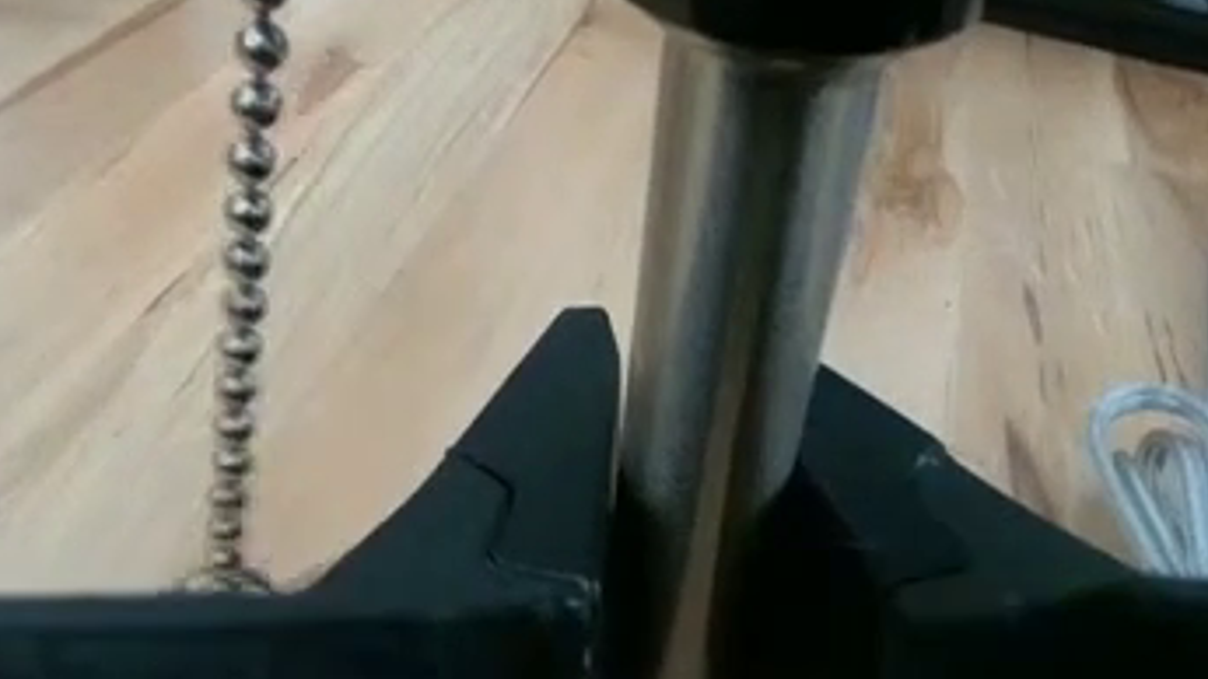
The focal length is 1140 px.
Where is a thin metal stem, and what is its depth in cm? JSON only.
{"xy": [733, 348], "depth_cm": 6.8}
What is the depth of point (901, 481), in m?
0.071
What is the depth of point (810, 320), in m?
0.069
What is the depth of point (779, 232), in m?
0.065
